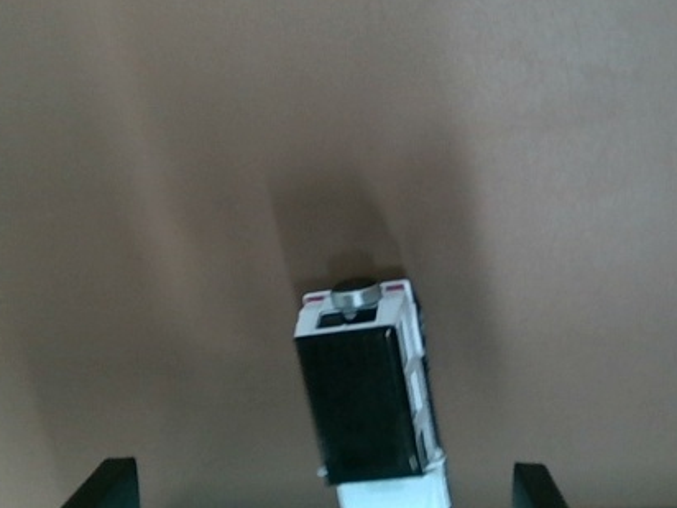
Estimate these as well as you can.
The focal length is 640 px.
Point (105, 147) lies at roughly 12 inches from the camera.
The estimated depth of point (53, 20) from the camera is 12 inches.
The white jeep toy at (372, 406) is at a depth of 10 inches.
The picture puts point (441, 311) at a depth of 12 inches.
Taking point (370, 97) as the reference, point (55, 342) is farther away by 2 inches.
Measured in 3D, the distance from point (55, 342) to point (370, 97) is 8 inches.
